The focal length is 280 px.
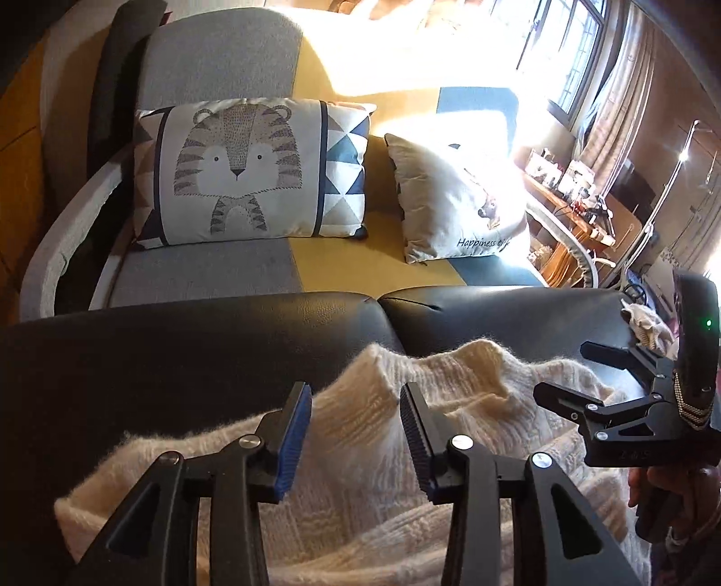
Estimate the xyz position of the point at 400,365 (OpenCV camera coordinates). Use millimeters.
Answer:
(29, 31, 174)

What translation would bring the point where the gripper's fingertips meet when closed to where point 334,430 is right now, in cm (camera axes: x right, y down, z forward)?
(-1.0, 2.3, 0.1)

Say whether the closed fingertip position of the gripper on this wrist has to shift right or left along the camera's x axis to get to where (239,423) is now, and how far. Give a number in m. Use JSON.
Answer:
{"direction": "left", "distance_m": 0.064}

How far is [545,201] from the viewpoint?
0.98 m

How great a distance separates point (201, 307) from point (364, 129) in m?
0.52

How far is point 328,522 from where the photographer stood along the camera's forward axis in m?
0.10

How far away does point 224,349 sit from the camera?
0.558ft

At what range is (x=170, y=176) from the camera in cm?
38.1

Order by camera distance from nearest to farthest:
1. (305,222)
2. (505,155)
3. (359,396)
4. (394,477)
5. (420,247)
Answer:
(394,477) → (359,396) → (305,222) → (420,247) → (505,155)

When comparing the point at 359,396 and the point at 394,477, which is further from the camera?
the point at 359,396

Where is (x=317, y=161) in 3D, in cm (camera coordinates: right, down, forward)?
(-7.3, -30.0, 47.3)

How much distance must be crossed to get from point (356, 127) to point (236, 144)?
24.7cm

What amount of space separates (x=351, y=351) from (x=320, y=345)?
0.073 ft

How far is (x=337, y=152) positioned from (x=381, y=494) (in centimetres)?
55.4

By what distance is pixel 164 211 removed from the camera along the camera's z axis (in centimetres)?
40.5

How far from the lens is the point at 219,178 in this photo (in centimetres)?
42.2

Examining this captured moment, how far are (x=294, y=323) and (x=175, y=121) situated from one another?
1.630ft

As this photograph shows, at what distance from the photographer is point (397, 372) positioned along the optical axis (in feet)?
0.55

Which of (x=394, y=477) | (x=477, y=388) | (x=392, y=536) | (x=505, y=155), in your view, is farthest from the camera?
(x=505, y=155)

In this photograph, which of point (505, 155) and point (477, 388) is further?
point (505, 155)

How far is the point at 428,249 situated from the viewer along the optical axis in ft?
1.99

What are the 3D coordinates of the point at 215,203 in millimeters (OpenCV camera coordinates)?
(-260, -209, 440)

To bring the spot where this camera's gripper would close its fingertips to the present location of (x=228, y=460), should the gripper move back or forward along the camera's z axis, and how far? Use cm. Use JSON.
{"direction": "back", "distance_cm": 6.4}

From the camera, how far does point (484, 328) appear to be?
0.789ft

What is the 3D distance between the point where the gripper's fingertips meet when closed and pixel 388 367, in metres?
0.04

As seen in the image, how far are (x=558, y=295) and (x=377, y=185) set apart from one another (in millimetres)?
475

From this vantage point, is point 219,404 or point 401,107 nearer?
point 219,404
